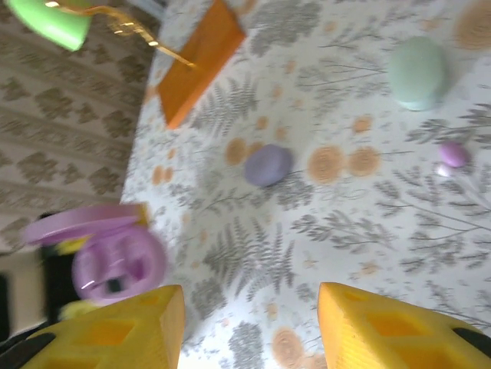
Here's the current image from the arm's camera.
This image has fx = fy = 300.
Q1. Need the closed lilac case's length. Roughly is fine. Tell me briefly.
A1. About 6 cm, I think.

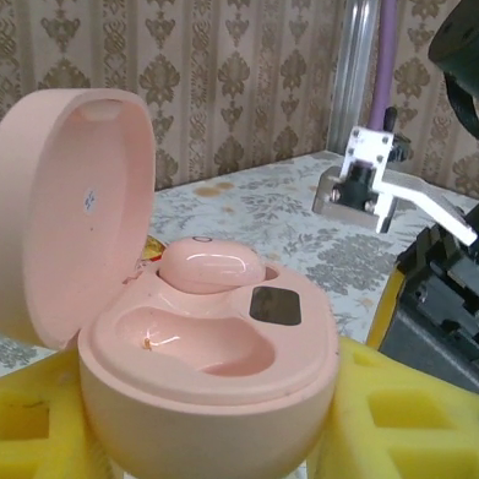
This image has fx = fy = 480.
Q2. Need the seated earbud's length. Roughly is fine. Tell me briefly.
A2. About 2 cm, I think.

